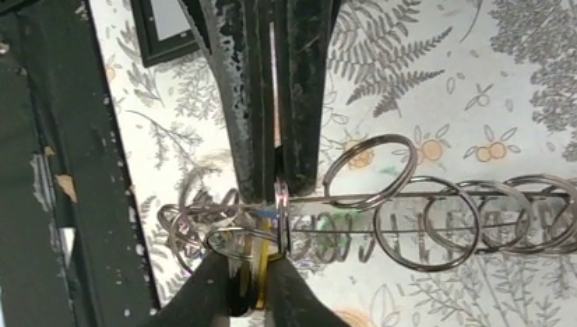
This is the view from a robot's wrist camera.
Input: Find the distance between point <2, 102> and the camera.
Output: It's roughly 0.459 m from the lens.
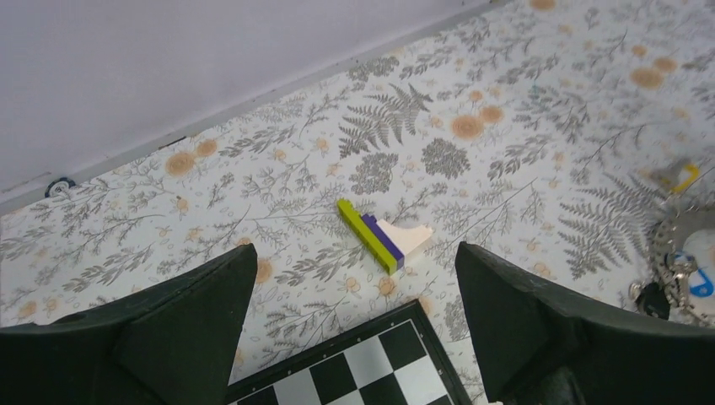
Input: Find the distance between point <502, 268> and the camera.
Output: It's roughly 0.109 m from the lens.
